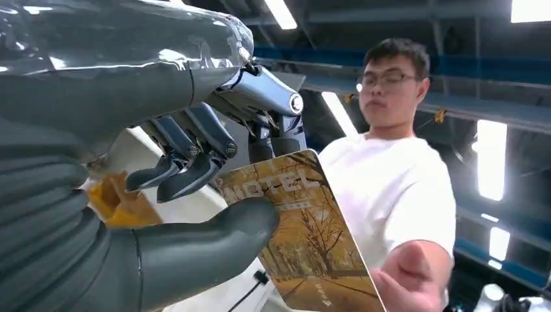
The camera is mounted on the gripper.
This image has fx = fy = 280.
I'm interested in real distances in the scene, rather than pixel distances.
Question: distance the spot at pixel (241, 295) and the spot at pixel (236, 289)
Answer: Best guess: 1.7 centimeters.

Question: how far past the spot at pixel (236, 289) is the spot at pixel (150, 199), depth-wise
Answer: By about 28.1 centimeters.

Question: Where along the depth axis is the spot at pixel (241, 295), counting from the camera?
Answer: Its depth is about 49.6 centimeters.

